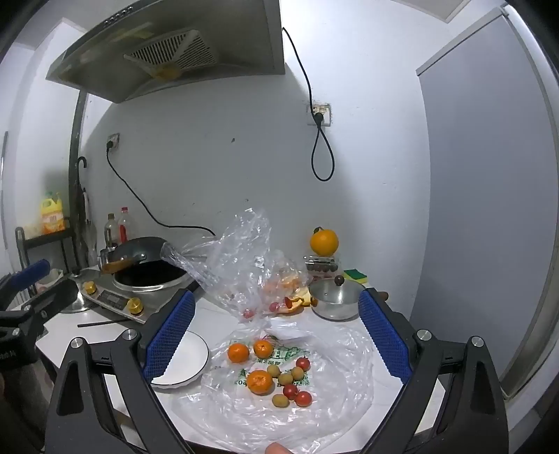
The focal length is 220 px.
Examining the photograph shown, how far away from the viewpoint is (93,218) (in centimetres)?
87.8

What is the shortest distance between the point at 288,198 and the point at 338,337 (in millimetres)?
549

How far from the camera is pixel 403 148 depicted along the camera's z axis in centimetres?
73.5

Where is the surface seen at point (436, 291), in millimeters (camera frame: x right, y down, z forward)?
(495, 196, 511)

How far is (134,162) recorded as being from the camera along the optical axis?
2.688 ft

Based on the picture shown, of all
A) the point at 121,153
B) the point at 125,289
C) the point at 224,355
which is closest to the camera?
the point at 224,355

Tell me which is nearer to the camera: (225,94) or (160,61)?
(160,61)

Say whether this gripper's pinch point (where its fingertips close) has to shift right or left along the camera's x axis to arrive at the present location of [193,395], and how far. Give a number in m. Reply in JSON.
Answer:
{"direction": "left", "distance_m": 0.146}

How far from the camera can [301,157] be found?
0.776 meters

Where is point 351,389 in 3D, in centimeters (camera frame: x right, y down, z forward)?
(13.4, 28.7, 28.6)

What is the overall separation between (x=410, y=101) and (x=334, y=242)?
0.723 metres

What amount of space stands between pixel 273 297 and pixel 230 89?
805 millimetres

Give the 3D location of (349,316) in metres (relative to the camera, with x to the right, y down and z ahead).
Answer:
(0.195, 0.234, 0.514)

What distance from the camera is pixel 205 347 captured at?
377mm

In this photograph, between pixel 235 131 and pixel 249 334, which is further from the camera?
pixel 235 131

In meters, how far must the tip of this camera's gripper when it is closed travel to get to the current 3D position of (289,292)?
0.525

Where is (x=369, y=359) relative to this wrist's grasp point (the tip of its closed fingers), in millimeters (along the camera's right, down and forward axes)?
(165, 197, 175)

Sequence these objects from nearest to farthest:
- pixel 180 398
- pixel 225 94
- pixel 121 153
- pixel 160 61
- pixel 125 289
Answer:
pixel 180 398
pixel 125 289
pixel 160 61
pixel 225 94
pixel 121 153

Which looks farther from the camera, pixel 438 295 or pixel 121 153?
pixel 121 153

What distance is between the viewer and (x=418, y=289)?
2.004 ft

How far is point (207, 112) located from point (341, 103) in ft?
1.791

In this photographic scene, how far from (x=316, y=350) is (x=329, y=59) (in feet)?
3.375

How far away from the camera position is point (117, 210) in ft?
2.824

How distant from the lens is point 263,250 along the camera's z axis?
1.922 ft

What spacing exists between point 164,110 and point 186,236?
584 mm

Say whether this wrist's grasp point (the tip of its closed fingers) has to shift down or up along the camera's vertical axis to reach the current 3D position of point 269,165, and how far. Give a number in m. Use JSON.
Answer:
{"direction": "up", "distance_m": 0.273}

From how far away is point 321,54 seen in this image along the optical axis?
0.685 meters
